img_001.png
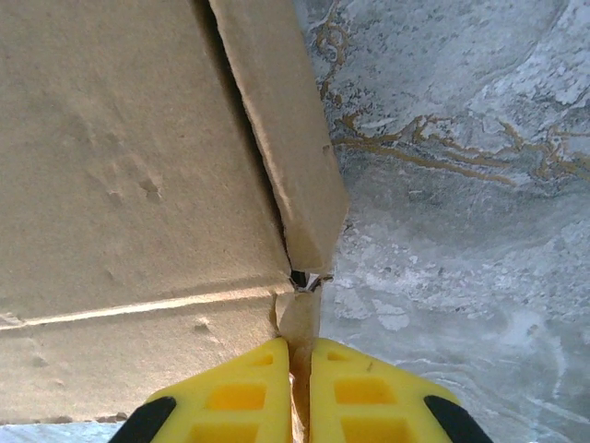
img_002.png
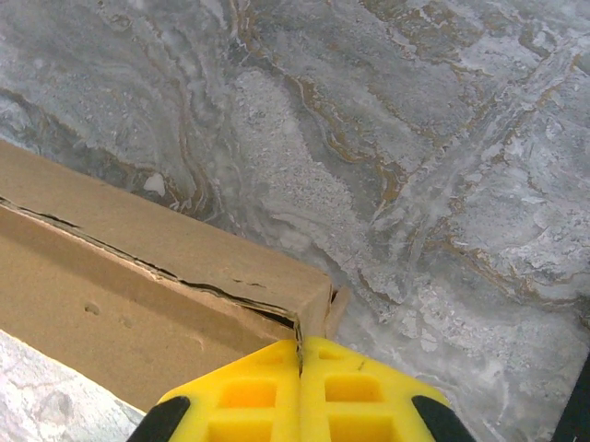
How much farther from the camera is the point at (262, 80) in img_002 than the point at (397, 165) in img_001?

183 millimeters.

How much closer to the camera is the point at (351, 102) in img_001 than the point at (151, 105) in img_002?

207 millimeters.

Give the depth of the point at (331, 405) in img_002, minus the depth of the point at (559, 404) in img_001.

-80 millimeters.

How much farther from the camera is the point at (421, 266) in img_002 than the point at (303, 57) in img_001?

165 millimeters.

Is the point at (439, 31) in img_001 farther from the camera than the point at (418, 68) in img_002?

No.

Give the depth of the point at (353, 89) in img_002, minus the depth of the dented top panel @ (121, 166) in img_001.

197 millimeters.

